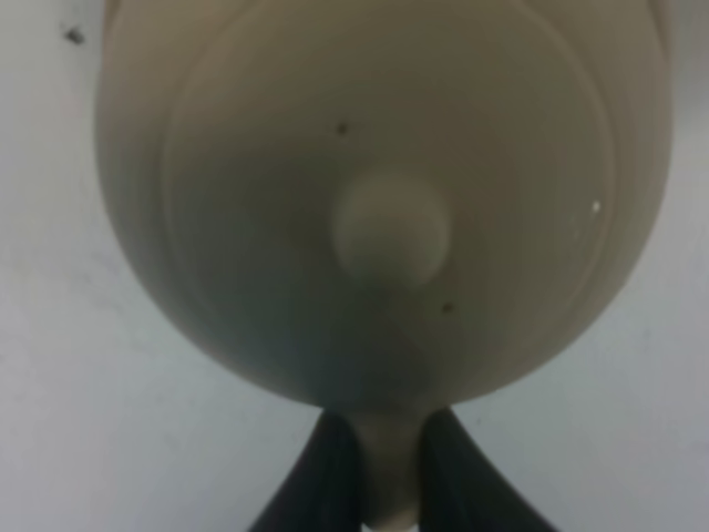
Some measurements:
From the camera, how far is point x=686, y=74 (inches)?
5.6 in.
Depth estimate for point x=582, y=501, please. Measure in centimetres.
19.8 cm.
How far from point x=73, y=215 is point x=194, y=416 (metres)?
0.065 m.
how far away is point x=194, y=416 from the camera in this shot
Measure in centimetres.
19.3 cm.
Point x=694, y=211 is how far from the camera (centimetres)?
15.6 cm.
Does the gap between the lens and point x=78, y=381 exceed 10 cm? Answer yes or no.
Yes.
